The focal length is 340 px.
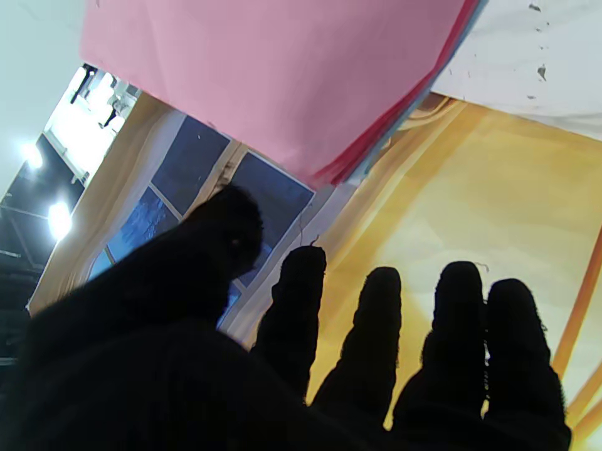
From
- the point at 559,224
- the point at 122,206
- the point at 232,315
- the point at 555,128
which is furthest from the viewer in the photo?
the point at 122,206

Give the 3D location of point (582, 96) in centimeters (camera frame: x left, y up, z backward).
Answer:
(-32.2, 14.8, -36.6)

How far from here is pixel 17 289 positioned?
303.0 centimetres

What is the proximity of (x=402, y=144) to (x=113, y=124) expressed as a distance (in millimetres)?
3357

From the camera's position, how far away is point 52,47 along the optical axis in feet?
3.114

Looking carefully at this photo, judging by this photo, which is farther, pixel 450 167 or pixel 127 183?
pixel 127 183

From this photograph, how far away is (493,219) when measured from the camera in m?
0.433

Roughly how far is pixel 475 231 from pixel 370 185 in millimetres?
177

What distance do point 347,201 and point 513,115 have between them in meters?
0.276

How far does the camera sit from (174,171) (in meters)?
0.867

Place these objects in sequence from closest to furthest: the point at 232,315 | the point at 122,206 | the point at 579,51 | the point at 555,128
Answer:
the point at 579,51 → the point at 555,128 → the point at 232,315 → the point at 122,206

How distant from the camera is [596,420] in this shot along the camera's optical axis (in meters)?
0.316

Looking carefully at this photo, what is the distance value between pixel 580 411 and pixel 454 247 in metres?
0.216

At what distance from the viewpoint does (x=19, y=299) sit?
2.909 m

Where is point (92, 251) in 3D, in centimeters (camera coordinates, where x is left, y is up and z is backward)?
(55.9, -7.0, -96.1)

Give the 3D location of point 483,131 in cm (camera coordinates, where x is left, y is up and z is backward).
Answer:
(-27.3, 14.1, -49.4)

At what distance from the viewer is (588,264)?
1.204 feet

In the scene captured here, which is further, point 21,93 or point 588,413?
point 21,93

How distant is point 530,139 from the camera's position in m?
0.457

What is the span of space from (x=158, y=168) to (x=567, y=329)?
35.39 inches

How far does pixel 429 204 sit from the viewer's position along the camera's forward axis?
0.483 metres

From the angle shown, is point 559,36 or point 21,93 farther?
point 21,93

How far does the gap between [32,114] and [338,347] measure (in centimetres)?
108.0
